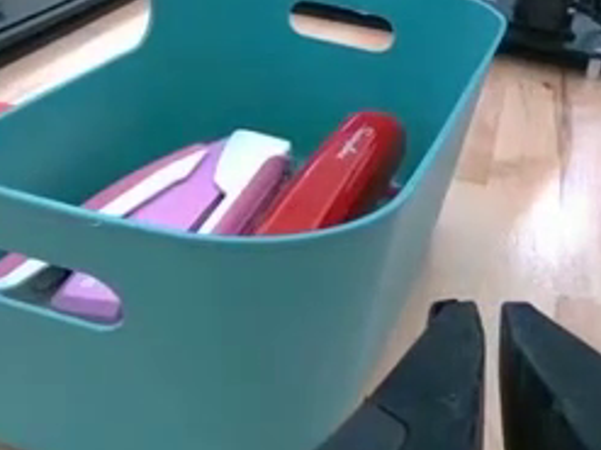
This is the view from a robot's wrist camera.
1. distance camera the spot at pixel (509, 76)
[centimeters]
65.2 cm.
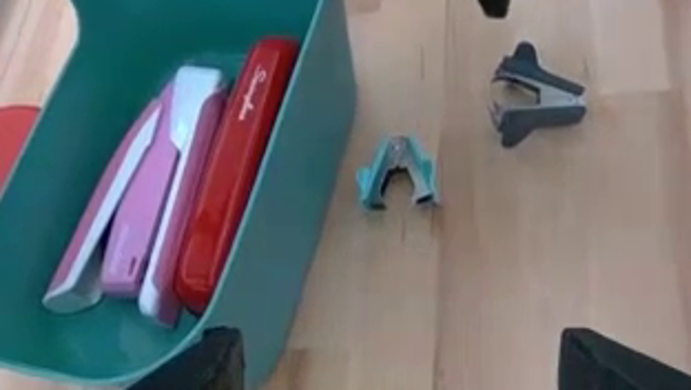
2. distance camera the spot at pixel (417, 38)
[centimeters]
48.8 cm.
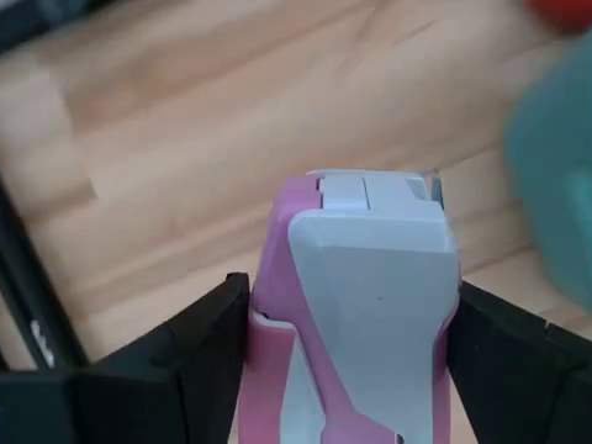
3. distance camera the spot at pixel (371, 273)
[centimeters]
8.1 cm.
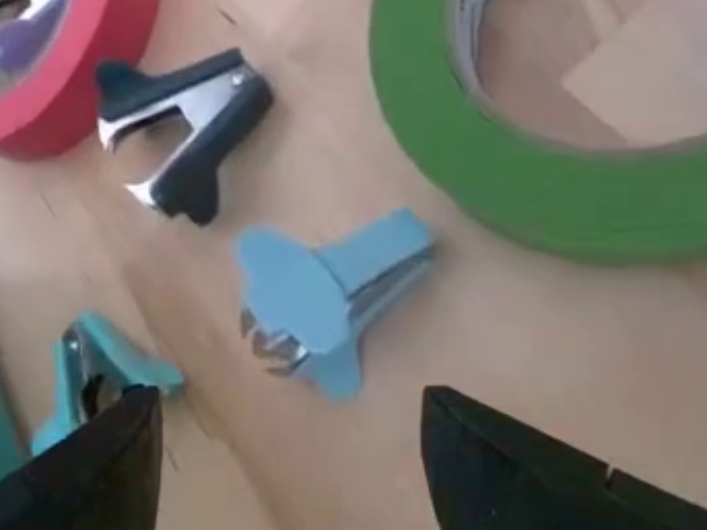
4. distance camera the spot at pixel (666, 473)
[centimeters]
16.2 cm.
